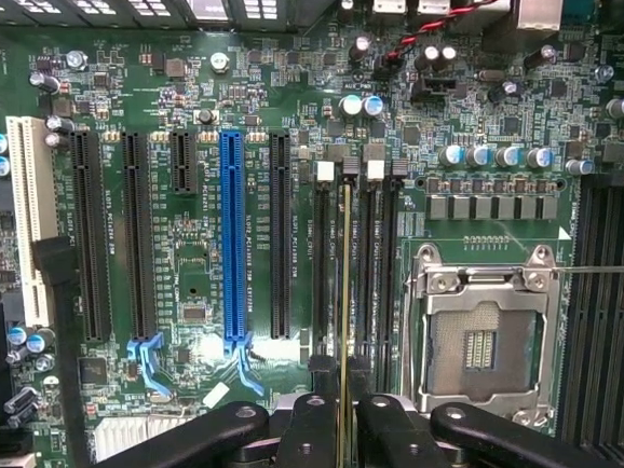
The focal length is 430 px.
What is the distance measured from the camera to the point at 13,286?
0.624 ft

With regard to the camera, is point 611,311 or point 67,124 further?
point 611,311

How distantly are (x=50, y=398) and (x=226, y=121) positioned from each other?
15.4 cm

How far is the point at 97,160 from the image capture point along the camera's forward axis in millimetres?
183

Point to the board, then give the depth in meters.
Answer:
(185,85), 0.183 meters

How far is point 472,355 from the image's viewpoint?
0.679ft

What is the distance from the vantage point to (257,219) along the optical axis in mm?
193

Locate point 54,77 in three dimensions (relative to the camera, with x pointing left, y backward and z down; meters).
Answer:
(0.109, -0.179, -0.066)

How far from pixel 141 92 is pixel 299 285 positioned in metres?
0.109

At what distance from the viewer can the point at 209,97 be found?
185 mm

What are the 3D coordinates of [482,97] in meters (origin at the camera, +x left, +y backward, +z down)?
(-0.077, -0.191, -0.062)

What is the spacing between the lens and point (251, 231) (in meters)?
0.193

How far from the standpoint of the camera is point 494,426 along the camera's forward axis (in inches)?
3.72

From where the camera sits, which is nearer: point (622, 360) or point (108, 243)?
point (108, 243)

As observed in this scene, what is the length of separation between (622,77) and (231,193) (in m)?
0.187

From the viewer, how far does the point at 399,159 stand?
7.59 inches

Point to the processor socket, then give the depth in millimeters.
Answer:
(485, 333), 206 millimeters

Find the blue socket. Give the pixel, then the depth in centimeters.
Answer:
(231, 236), 18.7 centimeters

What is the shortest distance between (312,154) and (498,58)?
9.4 cm
